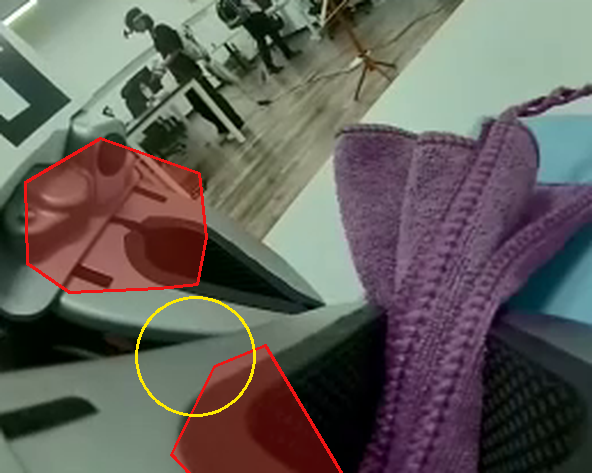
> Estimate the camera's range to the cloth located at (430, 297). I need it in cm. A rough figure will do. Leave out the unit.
9
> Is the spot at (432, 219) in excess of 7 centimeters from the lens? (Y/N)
Y
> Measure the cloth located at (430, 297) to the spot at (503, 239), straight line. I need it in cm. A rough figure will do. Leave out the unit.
3
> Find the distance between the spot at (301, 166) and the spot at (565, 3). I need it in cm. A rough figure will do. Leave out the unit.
212
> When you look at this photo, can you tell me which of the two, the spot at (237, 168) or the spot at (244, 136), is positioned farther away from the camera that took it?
spot at (244, 136)
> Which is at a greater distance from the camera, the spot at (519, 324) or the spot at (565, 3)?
spot at (565, 3)
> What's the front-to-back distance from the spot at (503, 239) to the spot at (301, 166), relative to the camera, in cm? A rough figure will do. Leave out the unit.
219
